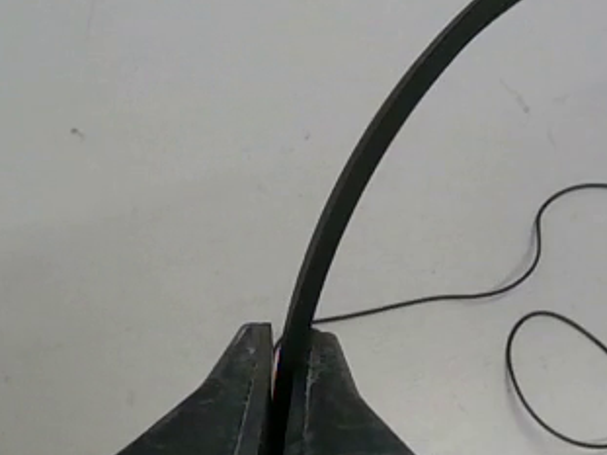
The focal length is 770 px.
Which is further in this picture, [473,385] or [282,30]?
[282,30]

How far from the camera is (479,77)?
0.573 metres

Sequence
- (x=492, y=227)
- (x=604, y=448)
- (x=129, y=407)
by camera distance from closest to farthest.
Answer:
(x=129, y=407) → (x=604, y=448) → (x=492, y=227)

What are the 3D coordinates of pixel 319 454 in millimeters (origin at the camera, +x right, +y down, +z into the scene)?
(2, 25, 84)

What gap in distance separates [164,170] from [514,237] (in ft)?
0.781

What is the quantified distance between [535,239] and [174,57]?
27.9cm

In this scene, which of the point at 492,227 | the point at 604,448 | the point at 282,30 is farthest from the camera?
the point at 282,30

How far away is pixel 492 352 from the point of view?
0.482 meters

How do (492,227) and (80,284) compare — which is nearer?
(80,284)

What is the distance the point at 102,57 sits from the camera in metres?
0.531

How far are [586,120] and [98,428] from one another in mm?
407

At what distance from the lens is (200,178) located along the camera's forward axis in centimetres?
50.3

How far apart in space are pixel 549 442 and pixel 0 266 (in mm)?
349

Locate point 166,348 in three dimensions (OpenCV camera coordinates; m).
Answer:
(-0.080, 0.072, 0.453)

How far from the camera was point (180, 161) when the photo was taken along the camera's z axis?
50.7 centimetres

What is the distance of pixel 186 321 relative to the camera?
1.514 ft

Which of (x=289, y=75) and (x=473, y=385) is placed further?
(x=289, y=75)

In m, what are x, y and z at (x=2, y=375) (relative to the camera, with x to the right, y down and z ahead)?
(-0.170, 0.084, 0.432)

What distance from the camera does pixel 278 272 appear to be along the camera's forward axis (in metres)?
0.484

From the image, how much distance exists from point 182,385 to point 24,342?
9.4cm

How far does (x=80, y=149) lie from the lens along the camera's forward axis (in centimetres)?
49.9

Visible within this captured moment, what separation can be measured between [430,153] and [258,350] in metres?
0.428

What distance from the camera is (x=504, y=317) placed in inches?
19.42
